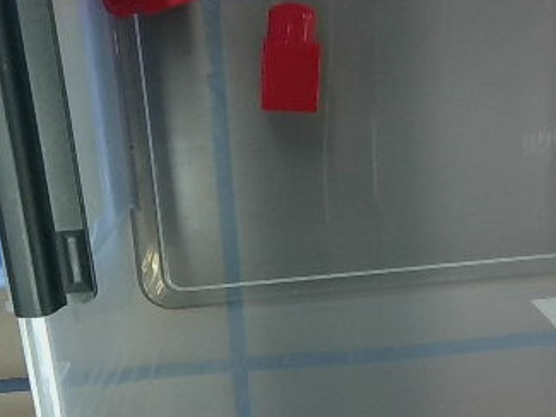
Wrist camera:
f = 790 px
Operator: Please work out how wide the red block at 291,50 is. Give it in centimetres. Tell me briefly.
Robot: 3.1 cm wide.
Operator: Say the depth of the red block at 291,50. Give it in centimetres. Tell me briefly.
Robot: Maybe 41.9 cm.
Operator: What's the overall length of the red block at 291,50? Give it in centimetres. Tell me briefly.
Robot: About 5.7 cm.
